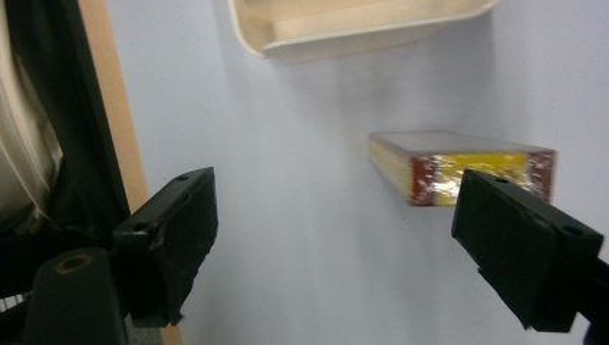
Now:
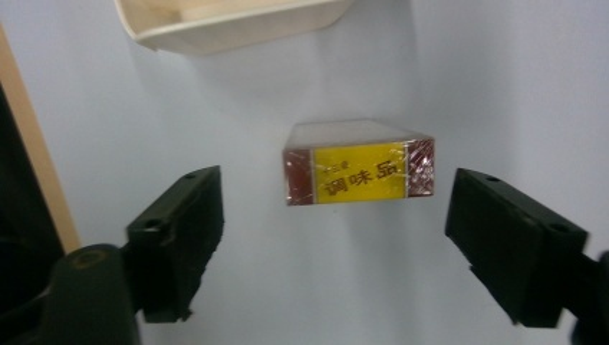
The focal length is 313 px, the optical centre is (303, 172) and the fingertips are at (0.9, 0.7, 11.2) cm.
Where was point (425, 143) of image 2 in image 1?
[547, 155]
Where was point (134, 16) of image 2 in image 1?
[244, 26]
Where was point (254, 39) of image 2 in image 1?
[345, 51]
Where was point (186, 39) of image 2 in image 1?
[296, 50]
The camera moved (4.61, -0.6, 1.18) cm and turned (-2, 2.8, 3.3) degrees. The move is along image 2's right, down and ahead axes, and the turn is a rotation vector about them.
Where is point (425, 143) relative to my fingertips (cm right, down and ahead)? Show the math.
Same point in image 1: (547, 155)
Lens distortion: small
Without the rotation = (547, 155) rotated by (2, -2.8, -3.3) degrees = (522, 132)
Parallax in x = 522 − 425 = 97 px
Pixels from centre = 522 − 303 = 219 px
Depth = (focal length × move right − pixels from centre × move ahead) / parallax = (313 × 4.61 − 219 × 1.18) / 97 = (1442.93 − 258.42) / 97 = 1184.51 / 97 = 12.2 cm
Right of the camera = (x − centre x) × depth / focal length = (425 − 303) × 12.2 / 313 = 4.8 cm
Down from the camera = (y − centre y) × depth / focal length = (143 − 172) × 12.2 / 313 = -1.1 cm
Offset = (right, down, depth) − fingertips = (4.8, -1.1, 12.2) − (0.9, 0.7, 11.2) = (3.9, -1.8, 1.0) cm
Between the fingers? maybe
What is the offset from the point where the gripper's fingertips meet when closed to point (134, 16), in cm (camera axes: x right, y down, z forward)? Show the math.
Same point in image 1: (244, 26)
Lens distortion: small
Without the rotation = (244, 26) rotated by (2, -2.8, -3.3) degrees = (218, 15)
Parallax in x = 218 − 134 = 84 px
Pixels from centre = 218 − 303 = -85 px
Depth = (focal length × move right − pixels from centre × move ahead) / parallax = (313 × 4.61 − (-85) × 1.18) / 84 = (1442.93 − (-100.3)) / 84 = 1543.23 / 84 = 18.4 cm
Right of the camera = (x − centre x) × depth / focal length = (134 − 303) × 18.4 / 313 = -9.9 cm
Down from the camera = (y − centre y) × depth / focal length = (16 − 172) × 18.4 / 313 = -9.2 cm
Offset = (right, down, depth) − fingertips = (-9.9, -9.2, 18.4) − (0.9, 0.7, 11.2) = (-10.8, -9.9, 7.2) cm
Between the fingers? no
